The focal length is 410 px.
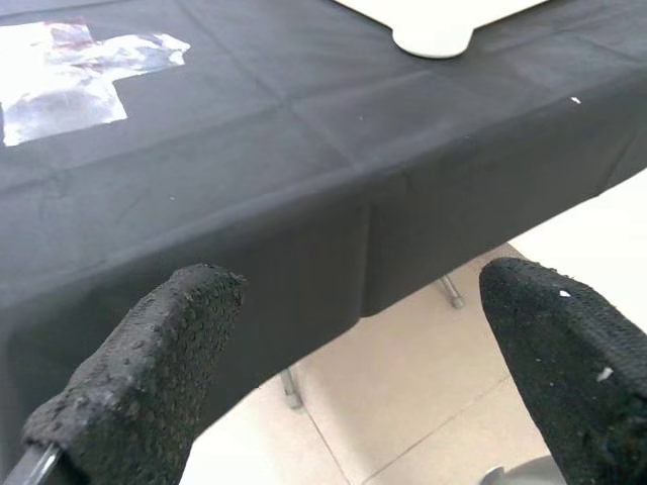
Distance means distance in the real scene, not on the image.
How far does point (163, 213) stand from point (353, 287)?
0.126 meters

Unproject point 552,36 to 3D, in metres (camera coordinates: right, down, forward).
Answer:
(0.184, -0.169, 0.334)

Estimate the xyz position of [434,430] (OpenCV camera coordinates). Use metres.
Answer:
(0.222, 0.394, 0.856)

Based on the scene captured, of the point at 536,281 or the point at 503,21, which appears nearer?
the point at 536,281

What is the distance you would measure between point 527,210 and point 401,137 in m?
0.145

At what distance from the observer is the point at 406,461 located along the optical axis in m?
0.816

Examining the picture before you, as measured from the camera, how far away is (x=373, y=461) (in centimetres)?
81.2

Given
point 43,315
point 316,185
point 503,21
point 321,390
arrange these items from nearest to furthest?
point 43,315 → point 316,185 → point 503,21 → point 321,390

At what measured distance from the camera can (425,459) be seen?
2.690ft

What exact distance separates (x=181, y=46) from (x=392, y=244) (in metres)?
0.213

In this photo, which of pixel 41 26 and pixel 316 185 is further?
pixel 41 26

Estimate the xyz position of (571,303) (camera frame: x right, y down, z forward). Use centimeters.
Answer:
(4.3, 1.1, 7.3)

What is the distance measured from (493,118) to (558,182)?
103mm

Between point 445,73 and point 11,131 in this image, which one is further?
point 445,73

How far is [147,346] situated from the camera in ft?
0.203

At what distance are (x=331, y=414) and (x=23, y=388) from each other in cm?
75.9

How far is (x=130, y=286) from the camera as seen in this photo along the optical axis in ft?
0.602

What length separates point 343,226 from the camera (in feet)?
0.754

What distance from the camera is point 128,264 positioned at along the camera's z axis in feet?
0.602

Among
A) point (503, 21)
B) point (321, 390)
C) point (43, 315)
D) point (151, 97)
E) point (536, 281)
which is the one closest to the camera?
point (536, 281)

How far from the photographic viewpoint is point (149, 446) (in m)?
0.060

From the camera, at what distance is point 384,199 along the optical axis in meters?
0.236

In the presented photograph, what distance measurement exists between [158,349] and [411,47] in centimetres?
30.1
